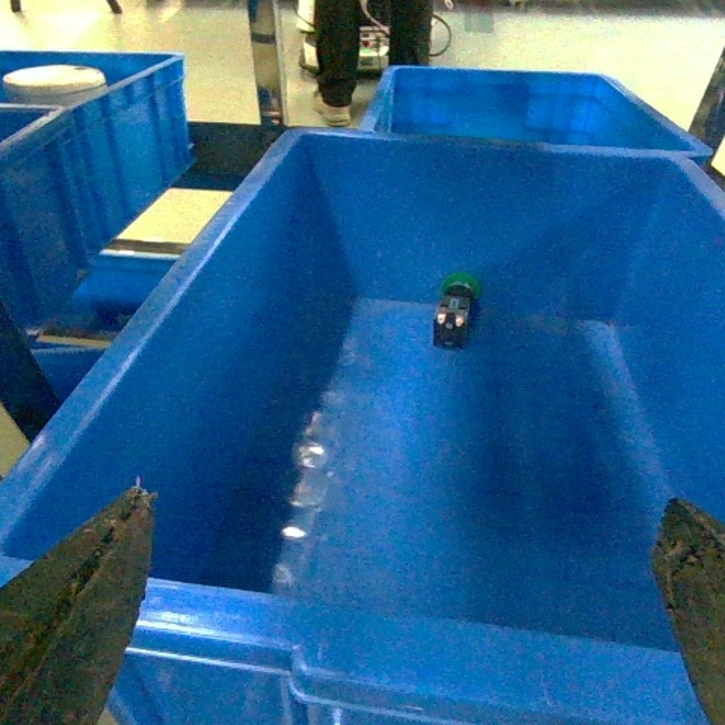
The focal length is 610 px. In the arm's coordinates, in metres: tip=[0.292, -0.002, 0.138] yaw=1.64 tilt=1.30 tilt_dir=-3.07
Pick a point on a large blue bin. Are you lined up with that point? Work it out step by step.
Large blue bin: at (487, 665)
Going straight down, the gripper lands at: (382, 678)
Offset right in the image ≈ 0.028 m
Offset up in the image ≈ 0.004 m
Image right, in the arm's axes = (cos(yaw), sin(yaw)) = (cos(1.64), sin(1.64)) = (-0.069, 0.998)
Image up, in the arm's axes = (-sin(yaw), cos(yaw)) = (-0.998, -0.069)
Move = offset right · image right + offset up · image up = 0.028 · (-0.069, 0.998) + 0.004 · (-0.998, -0.069) = (-0.006, 0.028) m
Goal = tip + move = (0.292, -0.002) + (-0.006, 0.028) = (0.286, 0.026) m
Length of the move = √((-0.006)² + 0.028²) = 0.029 m
Lined up (within 0.02 m)? 0.029 ≥ 0.02, so no
